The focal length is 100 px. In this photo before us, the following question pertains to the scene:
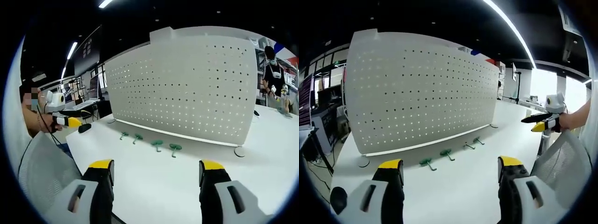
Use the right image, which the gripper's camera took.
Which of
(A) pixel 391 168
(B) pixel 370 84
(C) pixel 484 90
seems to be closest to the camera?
(A) pixel 391 168

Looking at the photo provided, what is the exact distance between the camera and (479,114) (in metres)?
0.508

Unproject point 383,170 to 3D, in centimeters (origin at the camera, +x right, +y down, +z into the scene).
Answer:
(-6.4, 5.4, 6.7)

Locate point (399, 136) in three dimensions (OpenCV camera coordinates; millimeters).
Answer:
(-167, 75, 297)

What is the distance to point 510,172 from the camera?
66mm

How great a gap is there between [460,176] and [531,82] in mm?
5697

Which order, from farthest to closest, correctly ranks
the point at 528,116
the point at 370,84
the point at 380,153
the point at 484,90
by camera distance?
the point at 484,90 → the point at 528,116 → the point at 380,153 → the point at 370,84

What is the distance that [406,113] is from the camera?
0.957 feet

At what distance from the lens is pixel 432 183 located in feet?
0.678

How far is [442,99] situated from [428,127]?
117 millimetres

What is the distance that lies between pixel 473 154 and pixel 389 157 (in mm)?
297

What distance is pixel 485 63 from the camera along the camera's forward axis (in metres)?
0.427

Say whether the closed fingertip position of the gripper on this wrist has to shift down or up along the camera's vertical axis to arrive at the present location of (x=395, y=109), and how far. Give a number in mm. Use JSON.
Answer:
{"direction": "up", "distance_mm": 63}

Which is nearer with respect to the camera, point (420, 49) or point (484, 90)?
point (420, 49)

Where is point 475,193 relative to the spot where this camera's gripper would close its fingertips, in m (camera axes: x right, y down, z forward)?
(0.066, 0.143, 0.055)

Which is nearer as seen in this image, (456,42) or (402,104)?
(402,104)

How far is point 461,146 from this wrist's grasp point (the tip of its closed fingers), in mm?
268

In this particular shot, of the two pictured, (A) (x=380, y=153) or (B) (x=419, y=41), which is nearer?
(B) (x=419, y=41)

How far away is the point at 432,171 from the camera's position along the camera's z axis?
0.808ft

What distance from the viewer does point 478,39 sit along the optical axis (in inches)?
103.02

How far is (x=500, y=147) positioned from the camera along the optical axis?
0.368m

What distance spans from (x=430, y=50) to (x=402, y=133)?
0.293m

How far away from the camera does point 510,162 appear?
77 millimetres

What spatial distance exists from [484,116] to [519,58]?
200.26 inches

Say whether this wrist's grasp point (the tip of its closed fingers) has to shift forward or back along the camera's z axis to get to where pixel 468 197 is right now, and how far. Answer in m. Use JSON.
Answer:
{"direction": "forward", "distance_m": 0.043}

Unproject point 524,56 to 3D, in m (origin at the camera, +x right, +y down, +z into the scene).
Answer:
(3.443, -2.679, 2.978)

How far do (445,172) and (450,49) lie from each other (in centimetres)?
40.6
